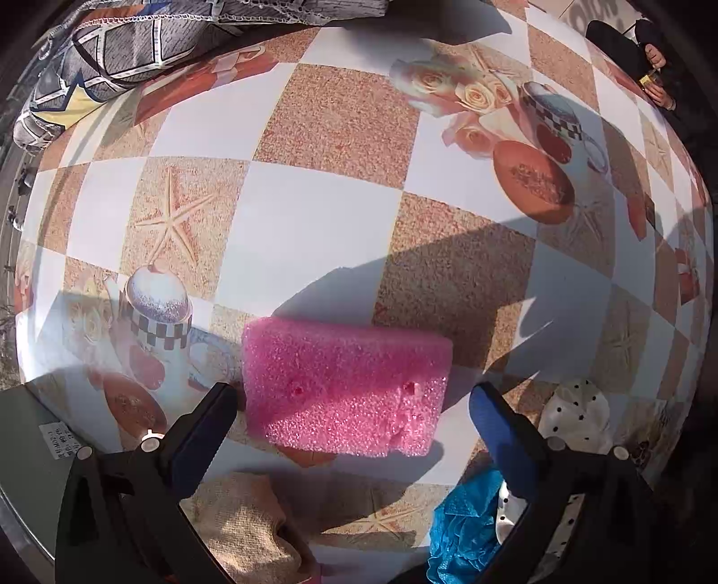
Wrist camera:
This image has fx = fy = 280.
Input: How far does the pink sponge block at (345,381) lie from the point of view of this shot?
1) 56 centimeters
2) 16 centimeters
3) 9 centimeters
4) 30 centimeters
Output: 3
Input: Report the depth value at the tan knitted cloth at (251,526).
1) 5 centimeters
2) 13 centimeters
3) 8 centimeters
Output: 3
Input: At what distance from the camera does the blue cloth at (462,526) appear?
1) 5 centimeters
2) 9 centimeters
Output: 2
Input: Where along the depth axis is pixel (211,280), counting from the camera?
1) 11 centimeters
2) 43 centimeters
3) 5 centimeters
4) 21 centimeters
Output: 1
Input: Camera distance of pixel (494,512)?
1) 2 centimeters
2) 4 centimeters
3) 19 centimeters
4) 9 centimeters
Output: 4
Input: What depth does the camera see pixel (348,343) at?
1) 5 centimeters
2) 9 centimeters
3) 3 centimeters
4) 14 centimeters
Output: 2
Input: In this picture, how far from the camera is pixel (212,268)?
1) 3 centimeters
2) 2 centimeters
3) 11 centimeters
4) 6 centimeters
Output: 3
